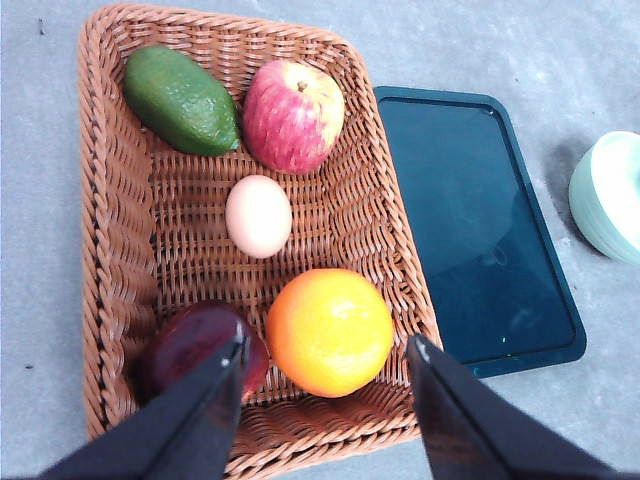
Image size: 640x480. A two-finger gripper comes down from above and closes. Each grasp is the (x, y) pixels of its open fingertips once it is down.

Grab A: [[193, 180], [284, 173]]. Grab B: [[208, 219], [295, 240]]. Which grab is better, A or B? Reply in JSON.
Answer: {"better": "B", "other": "slips"}

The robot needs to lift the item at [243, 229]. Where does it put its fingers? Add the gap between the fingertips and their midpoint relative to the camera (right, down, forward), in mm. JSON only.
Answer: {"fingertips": [[206, 226], [297, 227]], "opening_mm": 64, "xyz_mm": [-56, -9, 320]}

